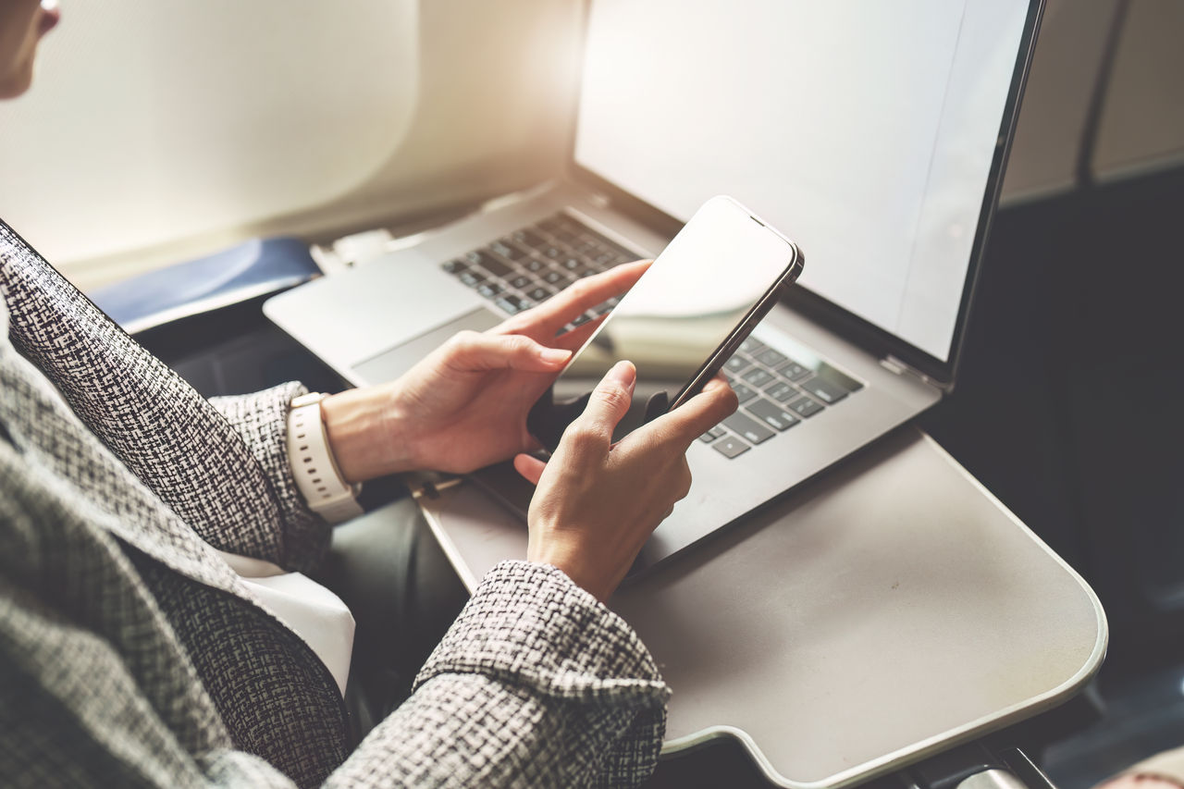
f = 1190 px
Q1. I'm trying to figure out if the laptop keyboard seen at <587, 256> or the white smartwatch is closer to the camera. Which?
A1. the white smartwatch

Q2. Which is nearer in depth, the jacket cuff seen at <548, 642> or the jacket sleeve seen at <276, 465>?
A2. the jacket cuff

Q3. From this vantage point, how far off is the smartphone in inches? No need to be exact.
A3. approximately 22 inches

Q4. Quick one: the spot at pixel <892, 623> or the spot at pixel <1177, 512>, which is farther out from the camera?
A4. the spot at pixel <1177, 512>

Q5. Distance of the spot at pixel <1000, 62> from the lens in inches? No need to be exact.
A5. approximately 21 inches

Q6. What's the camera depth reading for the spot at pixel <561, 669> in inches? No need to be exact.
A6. approximately 18 inches

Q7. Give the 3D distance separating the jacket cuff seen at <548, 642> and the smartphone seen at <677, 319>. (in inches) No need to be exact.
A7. approximately 7 inches

